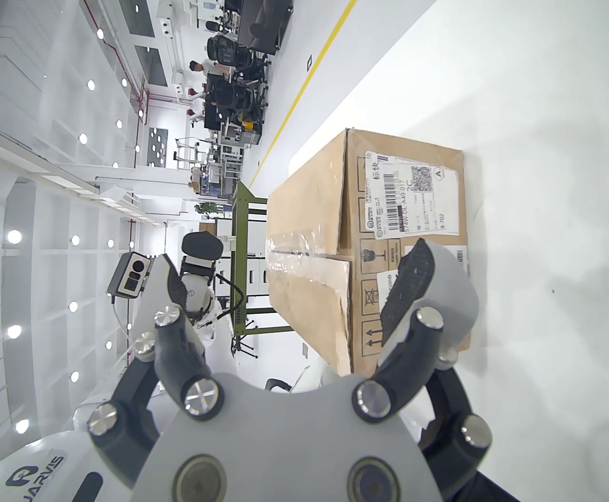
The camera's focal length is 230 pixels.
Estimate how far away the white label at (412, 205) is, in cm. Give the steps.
Real size ≈ 7.6 cm
Edges: (412, 161), (412, 235)
Size in pixels = 235 - 161 = 74 px
Depth = focal length × real size / size in pixels = 230 × 7.6 / 74 = 23.6 cm
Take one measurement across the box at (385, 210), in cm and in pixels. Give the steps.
Real size ≈ 31.7 cm
Edges: (288, 322), (441, 147)
Size in pixels = √((441 - 288)² + (322 - 147)²) = 232 px
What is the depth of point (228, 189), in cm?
567.5
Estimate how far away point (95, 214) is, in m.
5.399
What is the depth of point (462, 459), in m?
0.053
